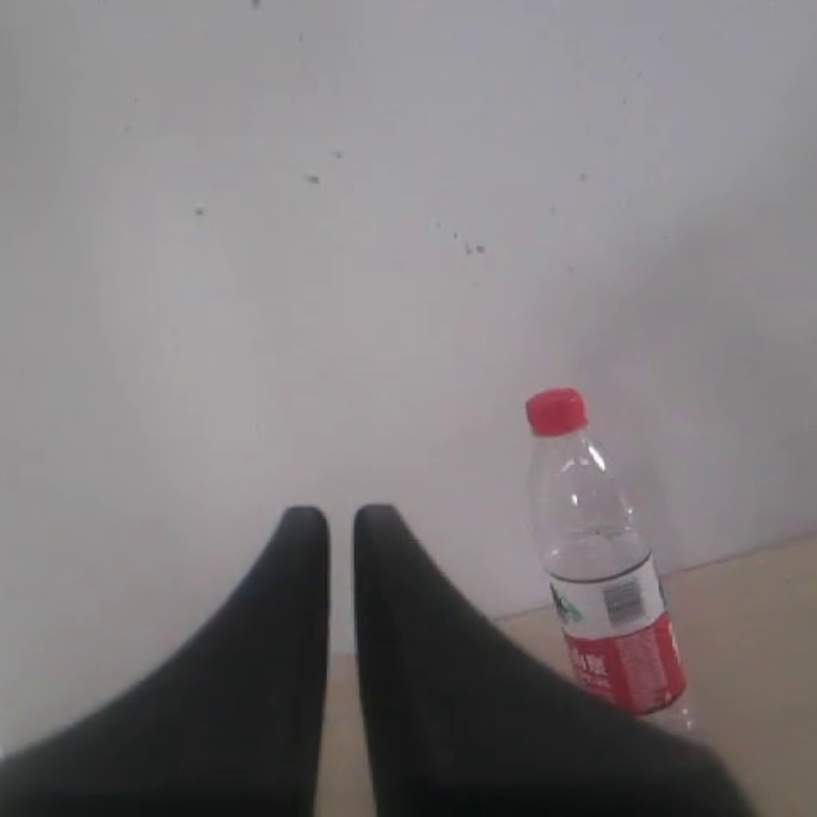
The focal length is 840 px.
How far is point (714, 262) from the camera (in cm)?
67.6
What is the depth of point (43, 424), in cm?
70.1
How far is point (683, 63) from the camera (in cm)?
65.3
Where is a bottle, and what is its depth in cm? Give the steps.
Location: (596, 560)
Edges: (549, 583), (651, 553)
Span in the image = √((651 − 549)² + (583 − 553)²) = 106 px
Actual span ≈ 6.1 cm
Depth = focal length × actual span / span in the image = 840 × 6.1 / 106 = 48.3 cm
